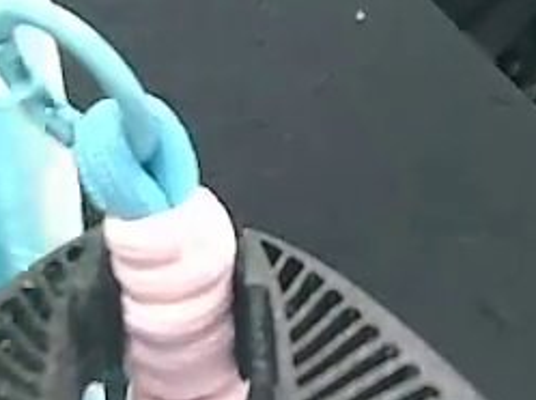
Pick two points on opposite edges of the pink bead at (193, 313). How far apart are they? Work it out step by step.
Physical size ≈ 1.4 cm
Edges: (123, 326), (233, 307)
Size in the image = √((233 − 123)² + (326 − 307)²) = 112 px
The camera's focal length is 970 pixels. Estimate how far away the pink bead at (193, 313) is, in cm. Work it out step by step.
Depth = focal length × physical size / size in the image = 970 × 1.4 / 112 = 12.1 cm
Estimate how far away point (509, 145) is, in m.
0.481
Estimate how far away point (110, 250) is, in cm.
12.5
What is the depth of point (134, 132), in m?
0.126
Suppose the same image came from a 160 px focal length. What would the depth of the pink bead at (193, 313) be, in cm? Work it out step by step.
Depth = focal length × physical size / size in the image = 160 × 1.4 / 112 = 2.0 cm
